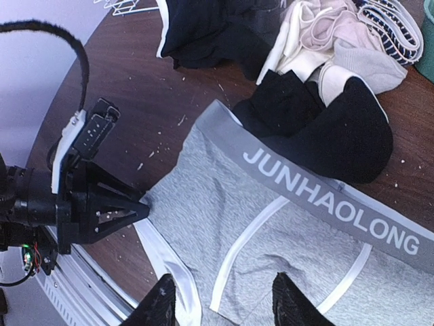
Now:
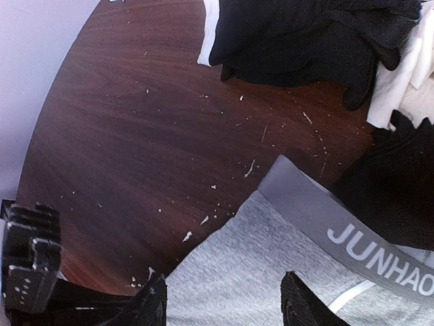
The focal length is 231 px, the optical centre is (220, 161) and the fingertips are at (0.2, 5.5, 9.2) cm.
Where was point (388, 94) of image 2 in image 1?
[267, 61]
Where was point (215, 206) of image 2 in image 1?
[159, 145]
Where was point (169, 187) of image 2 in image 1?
[134, 135]
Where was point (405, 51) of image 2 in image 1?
[279, 32]
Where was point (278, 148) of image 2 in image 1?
[200, 107]
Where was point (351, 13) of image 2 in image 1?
[241, 15]
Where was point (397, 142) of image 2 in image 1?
[265, 87]
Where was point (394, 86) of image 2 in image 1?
[270, 55]
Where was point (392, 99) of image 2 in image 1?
[269, 63]
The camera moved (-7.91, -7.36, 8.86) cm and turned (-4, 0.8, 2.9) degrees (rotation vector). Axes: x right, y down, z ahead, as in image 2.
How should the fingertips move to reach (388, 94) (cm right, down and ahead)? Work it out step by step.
Same point in image 1: (267, 61)
Lens distortion: too large to triangulate
Depth by eye ~ 12.9 cm
Right of the camera ~ 11.9 cm
Down from the camera ~ -4.7 cm
Offset = (right, down, depth) - fingertips = (11.9, -4.7, 12.9) - (0.2, 5.5, 9.2) = (11.7, -10.2, 3.7) cm
If I closed now, would that point be between the fingertips? no
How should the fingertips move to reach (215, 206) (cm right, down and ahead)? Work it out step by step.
Same point in image 1: (159, 145)
Lens distortion: small
Without the rotation = (159, 145) rotated by (4, -0.8, -2.9) degrees = (154, 132)
Parallax in y = 132 - 206 = -74 px
Pixels from centre = 132 - 161 = -29 px
Depth = (focal length * move down - pixels from centre * move ahead) / parallax = (231 * (-7.36) - (-29) * 8.86) / (-74) = (-1700.16 - (-256.94)) / (-74) = -1443.22 / (-74) = 19.5 cm
Right of the camera = (x - centre x) * depth / focal length = (215 - 220) * 19.5 / 231 = -0.4 cm
Down from the camera = (y - centre y) * depth / focal length = (206 - 161) * 19.5 / 231 = 3.8 cm
Offset = (right, down, depth) - fingertips = (-0.4, 3.8, 19.5) - (0.2, 5.5, 9.2) = (-0.6, -1.7, 10.3) cm
If I closed now, would that point be between the fingertips? no
